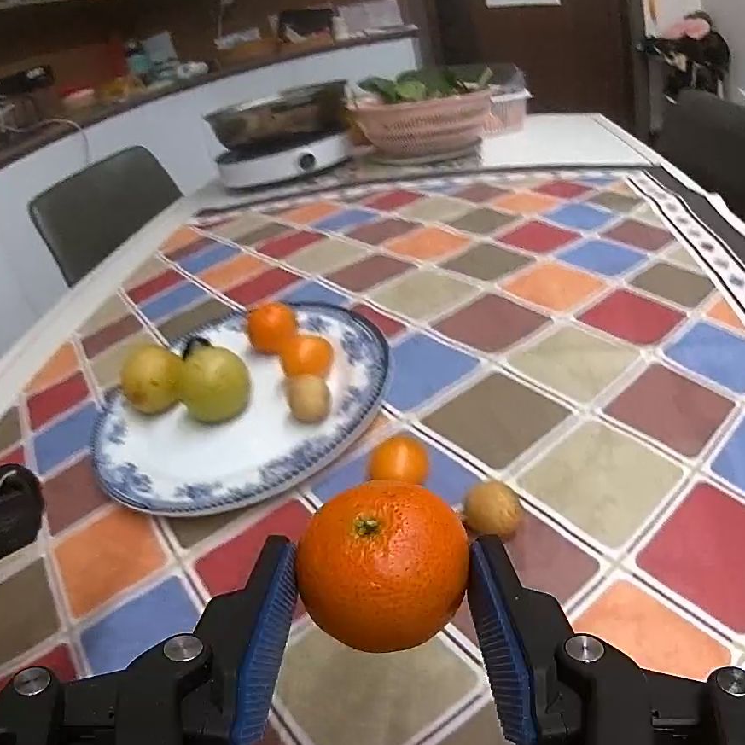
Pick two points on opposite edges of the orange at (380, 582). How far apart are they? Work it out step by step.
True span ~ 3.9 cm
Edge pixels: (374, 652), (390, 479)
Span in pixels = sqrt((390 - 374)**2 + (652 - 479)**2) = 174 px
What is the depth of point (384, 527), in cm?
10.8
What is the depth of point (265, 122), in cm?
73.5
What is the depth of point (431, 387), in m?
0.33
